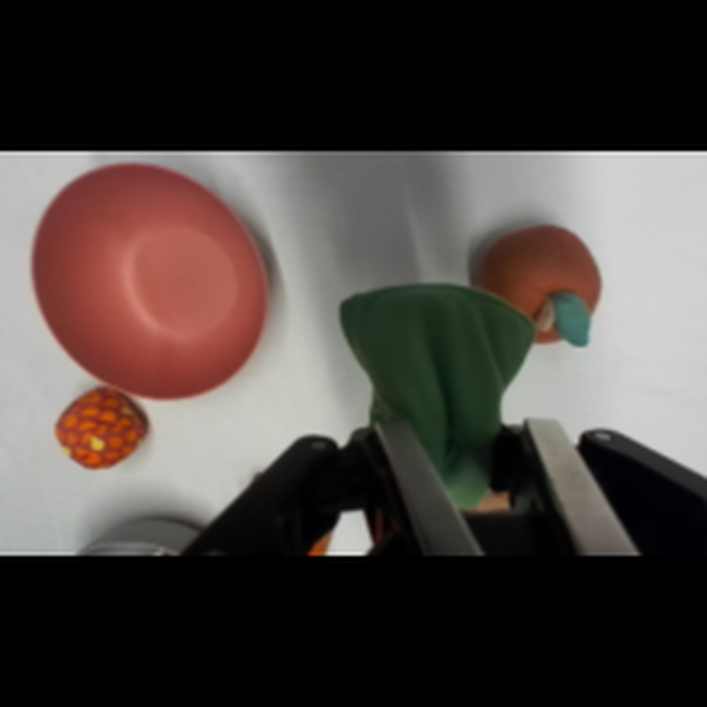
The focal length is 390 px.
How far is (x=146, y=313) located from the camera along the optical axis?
0.350 metres

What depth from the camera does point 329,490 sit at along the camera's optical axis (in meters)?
0.108

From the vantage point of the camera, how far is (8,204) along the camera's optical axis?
0.330 metres

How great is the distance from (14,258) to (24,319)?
5.4 cm

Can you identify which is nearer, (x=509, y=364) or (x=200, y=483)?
(x=509, y=364)

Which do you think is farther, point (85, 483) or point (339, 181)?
point (85, 483)

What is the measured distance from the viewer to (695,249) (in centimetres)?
33.6

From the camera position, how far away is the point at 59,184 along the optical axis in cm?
32.6

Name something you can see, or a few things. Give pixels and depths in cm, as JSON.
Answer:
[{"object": "white counter", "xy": [364, 204], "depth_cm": 32.9}]

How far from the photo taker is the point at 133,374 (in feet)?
1.055

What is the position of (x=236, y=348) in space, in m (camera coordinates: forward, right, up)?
(0.329, -0.099, 0.004)

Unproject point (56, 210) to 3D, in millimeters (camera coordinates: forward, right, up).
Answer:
(277, -211, 102)

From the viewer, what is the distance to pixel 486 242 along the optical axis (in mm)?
336

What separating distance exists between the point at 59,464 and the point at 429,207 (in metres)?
0.435

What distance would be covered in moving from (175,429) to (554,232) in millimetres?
372

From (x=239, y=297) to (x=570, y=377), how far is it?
0.316 meters

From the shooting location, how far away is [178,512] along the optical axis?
40.5 centimetres

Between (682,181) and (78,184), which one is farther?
(682,181)
